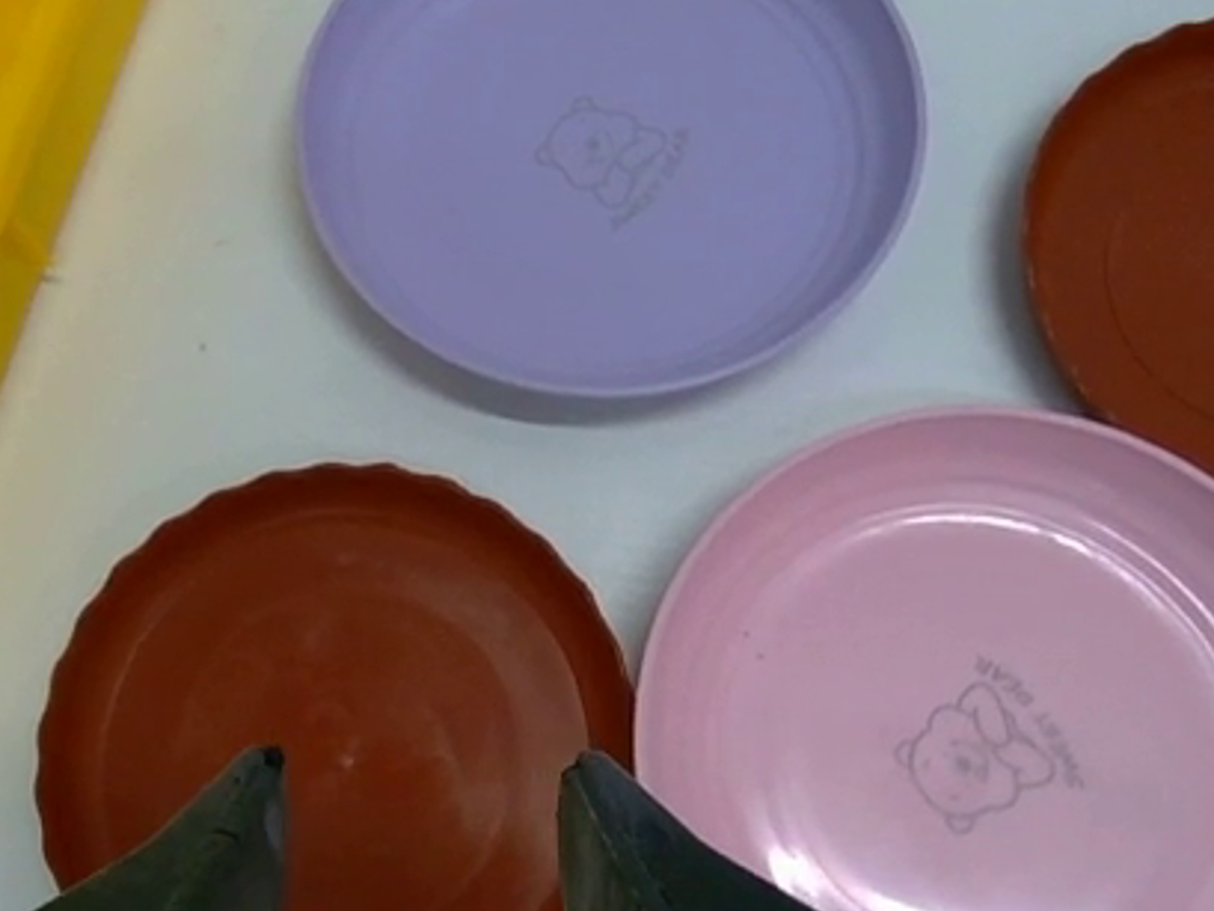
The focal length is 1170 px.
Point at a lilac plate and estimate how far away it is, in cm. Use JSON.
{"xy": [609, 135], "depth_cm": 39.4}
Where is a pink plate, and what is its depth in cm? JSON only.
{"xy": [972, 698], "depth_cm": 33.8}
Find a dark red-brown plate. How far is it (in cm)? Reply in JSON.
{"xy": [336, 755], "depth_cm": 34.5}
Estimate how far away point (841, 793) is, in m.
0.33
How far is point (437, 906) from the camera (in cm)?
33.0
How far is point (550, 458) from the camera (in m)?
0.37
